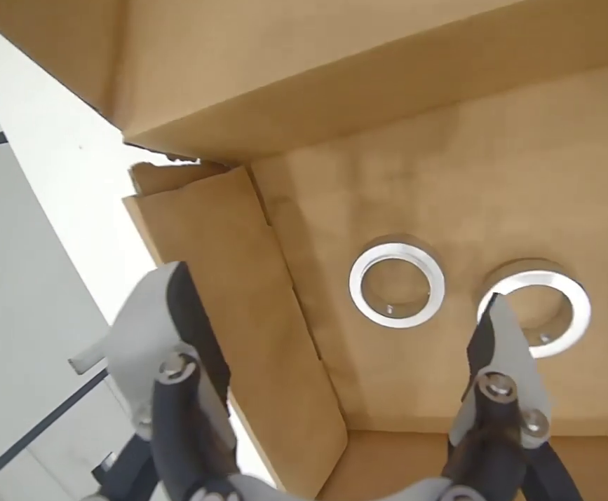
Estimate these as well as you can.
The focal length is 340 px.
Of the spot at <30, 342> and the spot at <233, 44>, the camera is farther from the spot at <30, 342>.
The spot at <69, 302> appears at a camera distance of 51.5 cm.
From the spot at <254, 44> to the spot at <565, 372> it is 20.9 cm.
